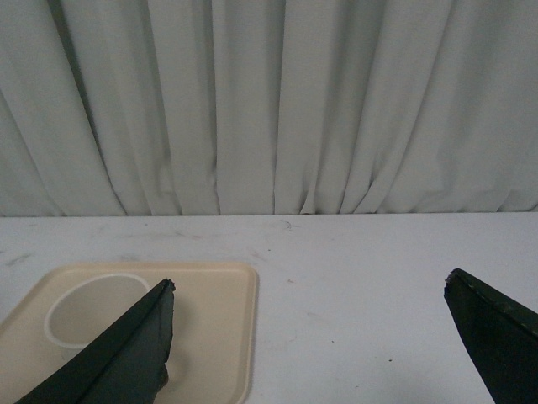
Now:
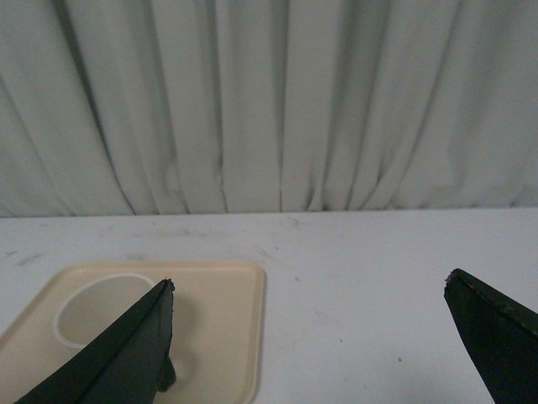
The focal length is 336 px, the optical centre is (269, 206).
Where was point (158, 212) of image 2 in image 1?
[150, 213]
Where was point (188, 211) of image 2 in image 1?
[181, 213]
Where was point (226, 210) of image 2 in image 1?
[219, 212]
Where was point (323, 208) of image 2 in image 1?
[315, 211]
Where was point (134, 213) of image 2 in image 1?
[126, 214]
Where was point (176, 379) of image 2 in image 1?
[169, 379]
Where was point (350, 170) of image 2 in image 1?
[343, 174]
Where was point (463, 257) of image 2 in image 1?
[453, 260]
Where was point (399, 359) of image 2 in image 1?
[390, 360]
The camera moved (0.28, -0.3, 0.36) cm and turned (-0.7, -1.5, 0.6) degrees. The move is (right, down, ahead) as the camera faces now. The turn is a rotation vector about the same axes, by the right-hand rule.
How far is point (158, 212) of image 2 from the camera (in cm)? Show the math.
Same point in image 1: (150, 213)
Lens distortion: small
Corrected for the turn = (150, 213) rotated by (0.7, 1.5, -0.6) degrees = (160, 210)
Disparity in x = 160 − 158 = 2 px, too small to triangulate
Depth ≈ 64.6 cm
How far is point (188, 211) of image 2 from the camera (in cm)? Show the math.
Same point in image 1: (181, 213)
Lens distortion: small
Corrected for the turn = (181, 213) rotated by (0.7, 1.5, -0.6) degrees = (190, 210)
Disparity in x = 190 − 188 = 2 px, too small to triangulate
Depth ≈ 64.3 cm
